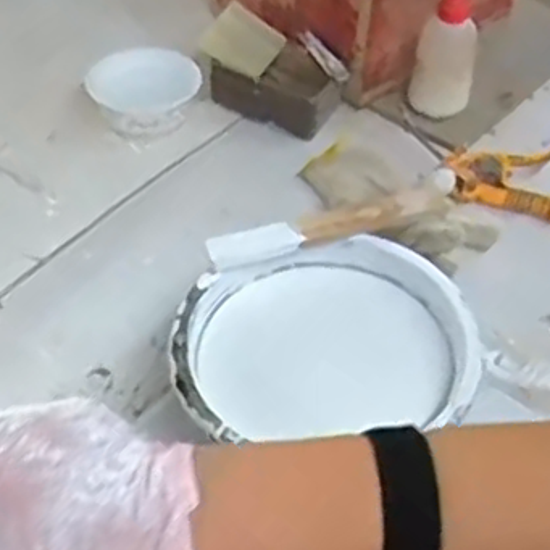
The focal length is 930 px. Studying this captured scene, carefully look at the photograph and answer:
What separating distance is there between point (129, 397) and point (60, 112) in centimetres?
37.1

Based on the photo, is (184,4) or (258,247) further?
(184,4)

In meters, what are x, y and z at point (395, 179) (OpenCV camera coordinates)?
(0.114, -0.090, 0.893)

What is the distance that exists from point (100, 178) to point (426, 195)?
1.092 ft

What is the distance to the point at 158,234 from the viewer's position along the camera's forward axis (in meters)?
0.87

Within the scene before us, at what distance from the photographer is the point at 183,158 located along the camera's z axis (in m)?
0.95

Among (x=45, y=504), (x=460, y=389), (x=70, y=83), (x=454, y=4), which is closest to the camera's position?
(x=45, y=504)

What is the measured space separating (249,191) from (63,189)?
0.18m

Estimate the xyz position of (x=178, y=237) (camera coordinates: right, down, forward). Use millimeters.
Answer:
(-90, -34, 869)

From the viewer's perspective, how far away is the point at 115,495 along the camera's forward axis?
323 mm

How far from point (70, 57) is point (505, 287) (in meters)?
0.53

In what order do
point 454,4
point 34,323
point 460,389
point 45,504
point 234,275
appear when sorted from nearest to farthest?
point 45,504
point 460,389
point 234,275
point 34,323
point 454,4

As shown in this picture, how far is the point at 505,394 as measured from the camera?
74.1cm

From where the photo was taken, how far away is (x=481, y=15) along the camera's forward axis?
42.57 inches

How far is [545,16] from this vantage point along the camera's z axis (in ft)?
3.63

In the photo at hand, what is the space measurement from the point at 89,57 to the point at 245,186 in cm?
25.1

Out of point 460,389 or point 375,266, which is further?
point 375,266

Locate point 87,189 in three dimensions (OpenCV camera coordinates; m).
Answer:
(-0.182, -0.083, 0.908)

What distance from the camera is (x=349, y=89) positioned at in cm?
98.6

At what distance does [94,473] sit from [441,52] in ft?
2.37

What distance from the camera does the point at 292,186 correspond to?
36.40 inches

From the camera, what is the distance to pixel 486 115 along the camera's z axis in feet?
3.24

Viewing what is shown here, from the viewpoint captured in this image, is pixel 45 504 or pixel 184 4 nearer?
pixel 45 504
